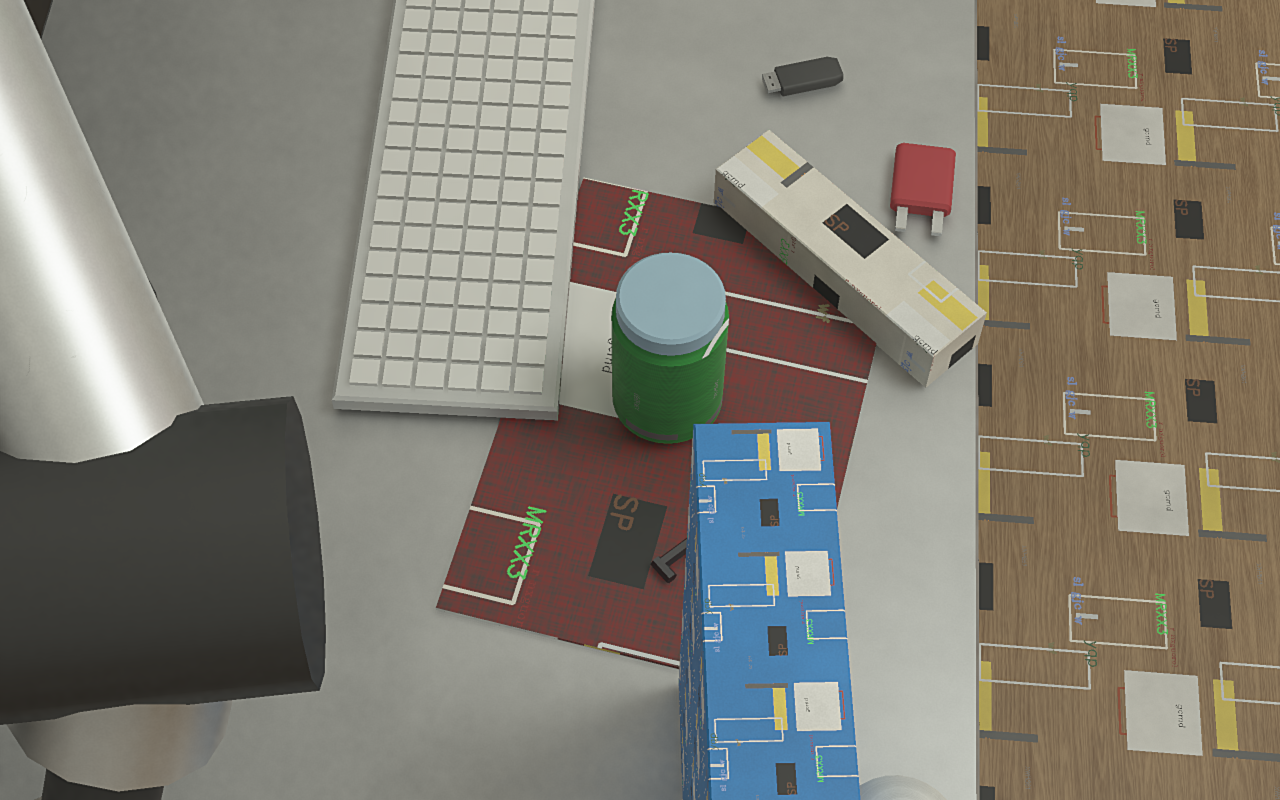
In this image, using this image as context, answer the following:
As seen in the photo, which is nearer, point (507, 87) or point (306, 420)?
point (306, 420)

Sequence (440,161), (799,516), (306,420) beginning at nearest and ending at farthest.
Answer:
(799,516)
(306,420)
(440,161)

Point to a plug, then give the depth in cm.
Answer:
[922,183], 124.5 cm

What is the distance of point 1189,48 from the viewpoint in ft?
7.800

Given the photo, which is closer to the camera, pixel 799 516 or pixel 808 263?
pixel 799 516

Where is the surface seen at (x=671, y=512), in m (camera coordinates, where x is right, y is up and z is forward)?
(0.018, -0.063, 1.140)

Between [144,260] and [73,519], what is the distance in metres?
0.624

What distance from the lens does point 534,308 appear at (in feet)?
3.902

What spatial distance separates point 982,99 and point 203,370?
1361 millimetres

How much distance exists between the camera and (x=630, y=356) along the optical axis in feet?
3.578

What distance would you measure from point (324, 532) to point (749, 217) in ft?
1.048

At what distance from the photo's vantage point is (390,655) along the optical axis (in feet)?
3.602

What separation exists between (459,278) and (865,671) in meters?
0.336

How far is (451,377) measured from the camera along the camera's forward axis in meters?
1.165

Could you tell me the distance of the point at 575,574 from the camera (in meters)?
1.120

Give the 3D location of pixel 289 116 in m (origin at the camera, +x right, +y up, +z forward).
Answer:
(-0.223, 0.180, 1.285)

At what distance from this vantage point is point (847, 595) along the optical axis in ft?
3.667

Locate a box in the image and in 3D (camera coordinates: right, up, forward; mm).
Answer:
[849, 257], at (123, 84, 1189)

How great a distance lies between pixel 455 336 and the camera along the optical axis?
117.9 centimetres
